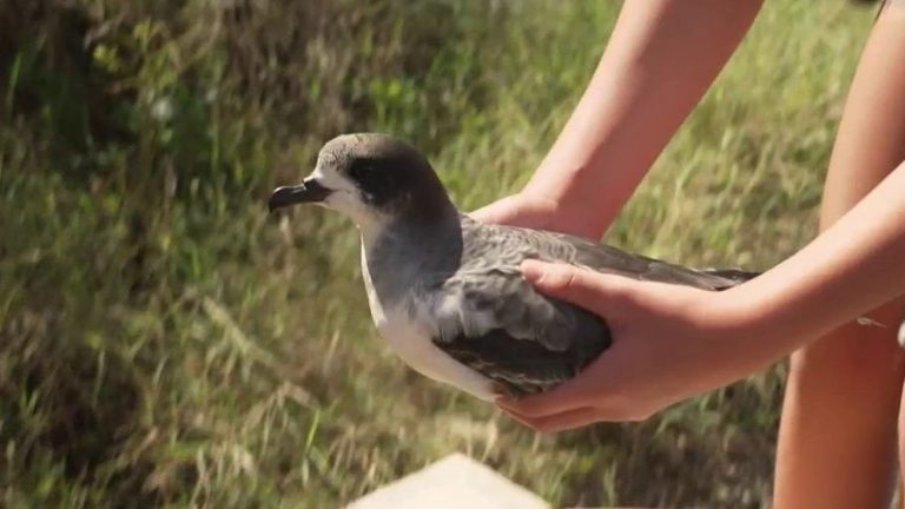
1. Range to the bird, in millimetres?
1054mm.
